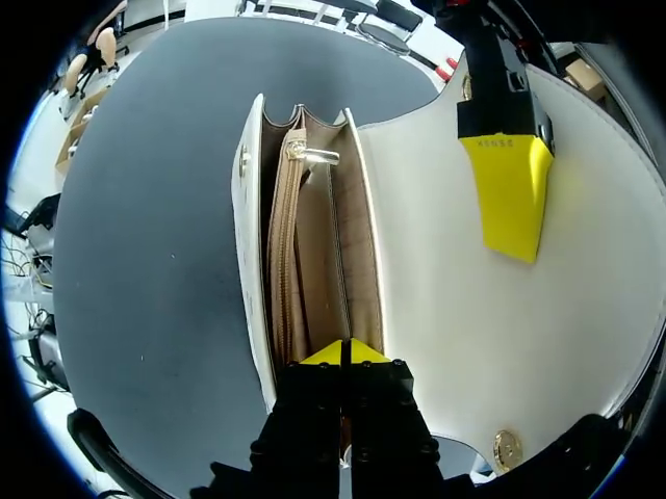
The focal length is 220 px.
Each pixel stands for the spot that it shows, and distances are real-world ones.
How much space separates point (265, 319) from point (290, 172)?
6.7 centimetres

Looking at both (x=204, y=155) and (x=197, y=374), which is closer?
(x=197, y=374)

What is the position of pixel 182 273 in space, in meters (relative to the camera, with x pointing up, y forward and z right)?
(-0.014, 0.152, -0.141)

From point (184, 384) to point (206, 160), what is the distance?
0.214m

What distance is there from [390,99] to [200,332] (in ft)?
1.431

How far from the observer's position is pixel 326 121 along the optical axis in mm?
242

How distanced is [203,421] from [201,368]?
0.196 feet

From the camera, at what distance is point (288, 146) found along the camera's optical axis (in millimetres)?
89

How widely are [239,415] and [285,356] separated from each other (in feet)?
0.445

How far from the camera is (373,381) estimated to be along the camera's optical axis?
0.245ft

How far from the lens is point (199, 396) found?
0.136 m

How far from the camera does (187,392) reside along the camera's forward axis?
0.433 feet

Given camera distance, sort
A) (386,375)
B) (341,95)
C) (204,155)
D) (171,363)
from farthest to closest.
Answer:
(341,95), (204,155), (171,363), (386,375)

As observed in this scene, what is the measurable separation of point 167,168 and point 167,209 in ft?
0.150

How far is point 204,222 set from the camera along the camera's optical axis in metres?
0.167

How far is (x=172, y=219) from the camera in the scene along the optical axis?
0.498ft

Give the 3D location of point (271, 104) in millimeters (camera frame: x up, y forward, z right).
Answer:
(190, 211, -92)

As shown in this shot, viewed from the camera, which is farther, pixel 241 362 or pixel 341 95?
pixel 341 95

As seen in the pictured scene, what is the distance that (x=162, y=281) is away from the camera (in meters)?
0.141

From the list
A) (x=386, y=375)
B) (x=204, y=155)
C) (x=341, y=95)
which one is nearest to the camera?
(x=386, y=375)

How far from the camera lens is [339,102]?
0.848 feet

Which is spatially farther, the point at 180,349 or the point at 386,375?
the point at 180,349

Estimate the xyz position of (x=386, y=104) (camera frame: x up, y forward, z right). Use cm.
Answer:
(26.2, 30.4, 7.0)
